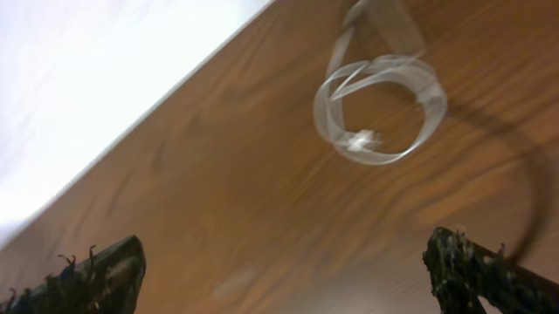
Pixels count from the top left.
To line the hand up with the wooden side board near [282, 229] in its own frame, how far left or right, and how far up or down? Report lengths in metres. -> right by 0.006, down by 0.165
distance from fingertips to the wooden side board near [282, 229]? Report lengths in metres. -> 0.273
